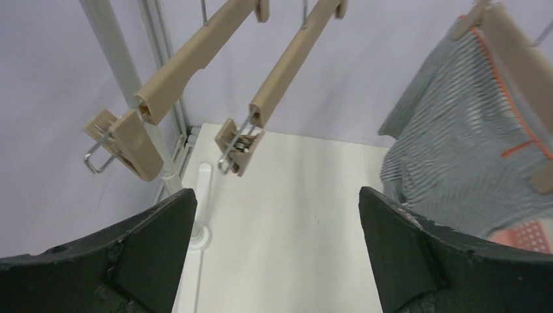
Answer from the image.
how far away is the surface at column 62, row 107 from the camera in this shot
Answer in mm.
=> 374 millimetres.
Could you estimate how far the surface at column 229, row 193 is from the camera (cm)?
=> 66.7 centimetres.
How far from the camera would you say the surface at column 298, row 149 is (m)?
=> 0.766 metres.
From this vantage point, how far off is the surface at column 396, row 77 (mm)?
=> 626 millimetres.
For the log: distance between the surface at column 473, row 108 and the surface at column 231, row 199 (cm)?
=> 49.8 centimetres.
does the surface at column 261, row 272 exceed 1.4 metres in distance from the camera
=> No.
